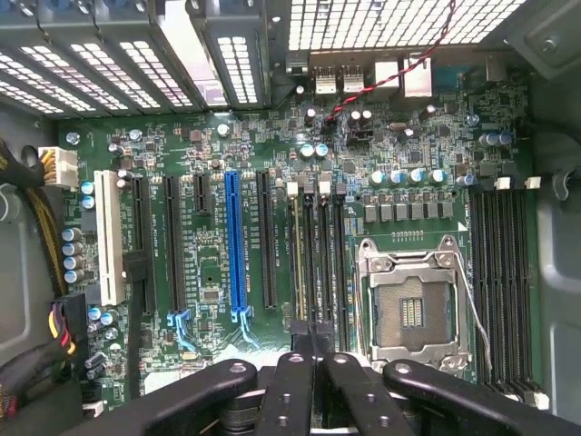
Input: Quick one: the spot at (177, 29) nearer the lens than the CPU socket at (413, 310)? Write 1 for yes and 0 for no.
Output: 1
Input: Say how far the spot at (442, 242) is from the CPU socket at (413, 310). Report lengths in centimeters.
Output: about 5.0 centimeters
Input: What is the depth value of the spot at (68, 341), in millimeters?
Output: about 198 millimeters
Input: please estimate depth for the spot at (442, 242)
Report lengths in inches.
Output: about 9.6 inches
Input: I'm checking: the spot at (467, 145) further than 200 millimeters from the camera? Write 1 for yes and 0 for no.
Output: 1
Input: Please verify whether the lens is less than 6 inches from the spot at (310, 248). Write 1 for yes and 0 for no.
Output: 0
